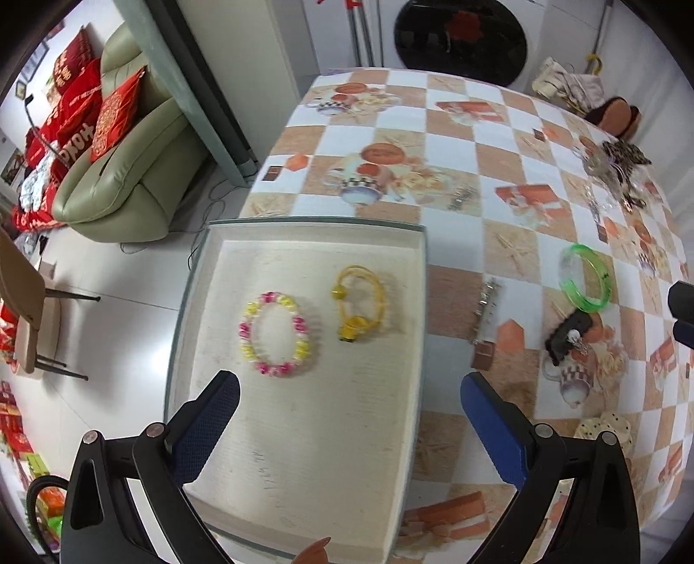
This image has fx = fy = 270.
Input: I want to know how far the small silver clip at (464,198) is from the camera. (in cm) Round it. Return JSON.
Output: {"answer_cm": 26}
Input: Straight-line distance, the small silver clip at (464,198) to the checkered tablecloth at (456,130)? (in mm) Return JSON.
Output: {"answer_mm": 123}
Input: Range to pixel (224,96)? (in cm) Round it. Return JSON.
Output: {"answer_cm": 67}
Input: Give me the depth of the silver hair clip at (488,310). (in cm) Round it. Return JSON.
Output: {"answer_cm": 22}
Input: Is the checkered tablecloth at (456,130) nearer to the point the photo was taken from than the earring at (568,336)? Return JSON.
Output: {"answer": false}
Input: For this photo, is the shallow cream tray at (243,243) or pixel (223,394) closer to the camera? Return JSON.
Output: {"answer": "pixel (223,394)"}
